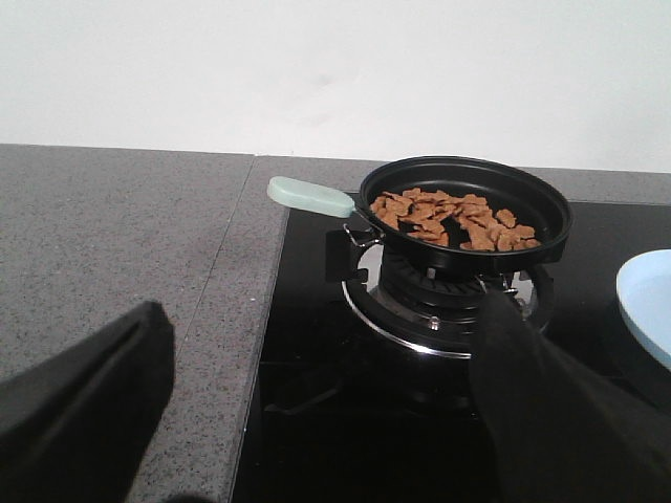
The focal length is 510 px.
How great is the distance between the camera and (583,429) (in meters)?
0.08

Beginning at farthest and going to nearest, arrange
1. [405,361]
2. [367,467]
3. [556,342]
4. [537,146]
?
[537,146]
[556,342]
[405,361]
[367,467]

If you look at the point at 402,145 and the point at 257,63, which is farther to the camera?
the point at 402,145

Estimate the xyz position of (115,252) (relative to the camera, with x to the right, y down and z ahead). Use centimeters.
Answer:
(-20.9, 2.3, 49.1)

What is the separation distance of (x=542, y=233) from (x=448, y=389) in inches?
5.87

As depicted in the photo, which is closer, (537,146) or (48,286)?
(48,286)

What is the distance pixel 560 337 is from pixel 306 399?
0.685 ft

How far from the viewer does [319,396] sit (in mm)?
350

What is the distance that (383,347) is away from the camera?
0.39m

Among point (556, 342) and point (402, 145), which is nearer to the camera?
point (556, 342)

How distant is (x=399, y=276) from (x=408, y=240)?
2.38 inches

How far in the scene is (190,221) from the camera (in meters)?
0.54

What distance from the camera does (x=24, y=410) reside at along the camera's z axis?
68 millimetres

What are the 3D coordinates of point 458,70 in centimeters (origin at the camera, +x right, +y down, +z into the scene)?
(14.8, -19.1, 62.5)

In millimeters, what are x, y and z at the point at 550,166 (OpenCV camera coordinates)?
(288, -83, 694)

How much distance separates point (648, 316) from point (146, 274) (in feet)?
1.40

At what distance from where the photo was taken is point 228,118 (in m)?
0.67

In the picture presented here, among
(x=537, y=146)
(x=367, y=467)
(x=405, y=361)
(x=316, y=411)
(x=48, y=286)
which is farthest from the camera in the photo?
(x=537, y=146)

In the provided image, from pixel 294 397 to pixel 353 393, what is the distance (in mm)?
41

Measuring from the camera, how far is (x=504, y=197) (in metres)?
0.47

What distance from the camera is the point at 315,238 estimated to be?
0.52 meters

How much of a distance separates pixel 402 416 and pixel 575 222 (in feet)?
1.11

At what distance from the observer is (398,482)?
11.83 inches
